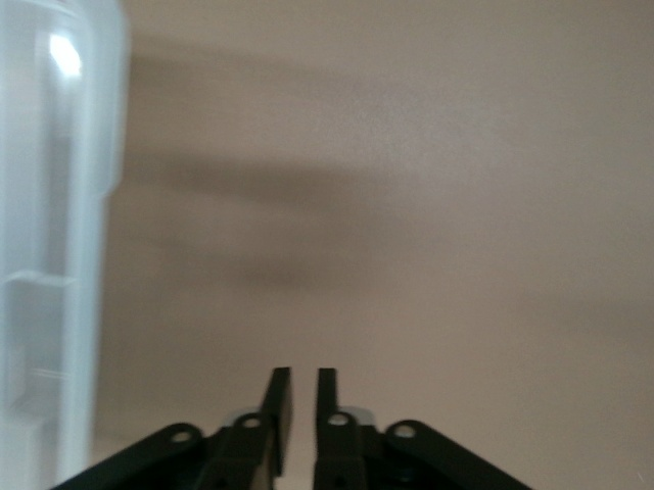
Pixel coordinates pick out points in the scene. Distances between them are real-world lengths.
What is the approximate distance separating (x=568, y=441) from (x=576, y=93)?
13.51 inches

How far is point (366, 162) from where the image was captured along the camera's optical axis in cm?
35.2

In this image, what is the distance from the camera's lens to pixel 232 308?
0.387m

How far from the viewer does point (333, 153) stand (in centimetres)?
35.1

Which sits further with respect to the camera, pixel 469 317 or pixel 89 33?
pixel 469 317

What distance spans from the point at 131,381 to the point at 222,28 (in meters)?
0.352

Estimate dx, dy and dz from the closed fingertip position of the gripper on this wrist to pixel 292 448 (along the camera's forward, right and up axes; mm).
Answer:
(253, -28, -155)

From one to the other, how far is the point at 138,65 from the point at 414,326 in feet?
1.129

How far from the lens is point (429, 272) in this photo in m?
0.371

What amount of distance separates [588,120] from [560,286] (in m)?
0.150

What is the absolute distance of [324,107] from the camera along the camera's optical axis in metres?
0.343

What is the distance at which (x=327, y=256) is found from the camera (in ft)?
1.221

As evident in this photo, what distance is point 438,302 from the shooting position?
1.240 feet

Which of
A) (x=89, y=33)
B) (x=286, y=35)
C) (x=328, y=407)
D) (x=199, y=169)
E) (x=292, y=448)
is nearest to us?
(x=328, y=407)

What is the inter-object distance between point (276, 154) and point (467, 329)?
0.245 m

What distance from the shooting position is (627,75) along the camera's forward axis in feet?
1.076

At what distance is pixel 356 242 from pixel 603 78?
251mm

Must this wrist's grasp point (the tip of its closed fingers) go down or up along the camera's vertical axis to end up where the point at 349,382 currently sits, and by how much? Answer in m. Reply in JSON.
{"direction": "down", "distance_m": 0.078}

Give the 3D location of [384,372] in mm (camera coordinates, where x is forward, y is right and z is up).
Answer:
(396, 55, -126)

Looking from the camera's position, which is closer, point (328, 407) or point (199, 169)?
point (328, 407)

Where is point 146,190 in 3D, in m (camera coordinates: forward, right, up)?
(0.363, -0.169, 0.052)

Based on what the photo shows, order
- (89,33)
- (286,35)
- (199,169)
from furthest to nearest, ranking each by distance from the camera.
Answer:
(199,169) > (286,35) > (89,33)

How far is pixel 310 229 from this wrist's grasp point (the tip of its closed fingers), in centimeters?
21.7

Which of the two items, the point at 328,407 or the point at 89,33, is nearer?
the point at 328,407

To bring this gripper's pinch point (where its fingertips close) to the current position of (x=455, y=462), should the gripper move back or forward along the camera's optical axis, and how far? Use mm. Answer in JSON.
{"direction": "back", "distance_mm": 68}

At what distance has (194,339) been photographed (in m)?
0.395

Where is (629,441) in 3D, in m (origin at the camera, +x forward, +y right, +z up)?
(0.404, 0.309, -0.201)
